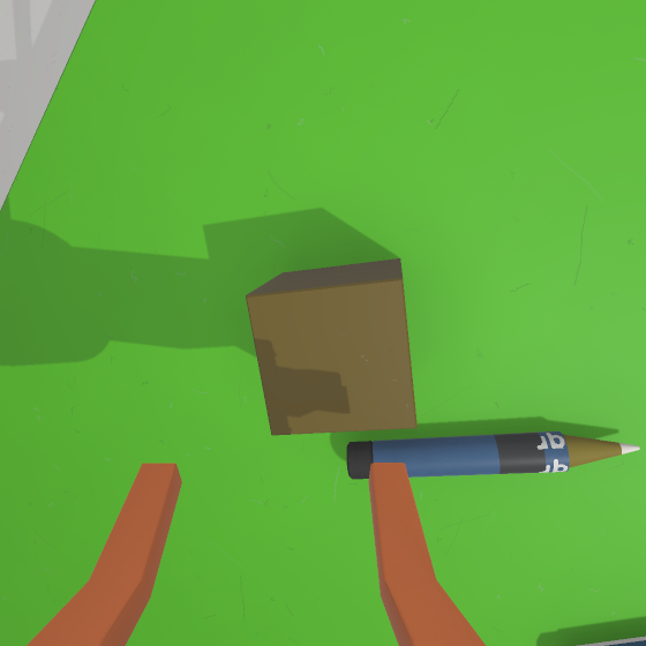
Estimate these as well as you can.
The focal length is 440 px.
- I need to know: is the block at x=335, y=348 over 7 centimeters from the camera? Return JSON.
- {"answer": true}
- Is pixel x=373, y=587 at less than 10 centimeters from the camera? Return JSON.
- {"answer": false}
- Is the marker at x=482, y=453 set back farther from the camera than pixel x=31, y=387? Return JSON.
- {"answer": false}
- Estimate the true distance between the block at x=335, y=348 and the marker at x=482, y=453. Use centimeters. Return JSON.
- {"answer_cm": 8.4}
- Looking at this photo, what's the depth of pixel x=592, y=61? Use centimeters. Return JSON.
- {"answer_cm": 14.7}
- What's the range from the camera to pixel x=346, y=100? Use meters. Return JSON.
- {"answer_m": 0.162}
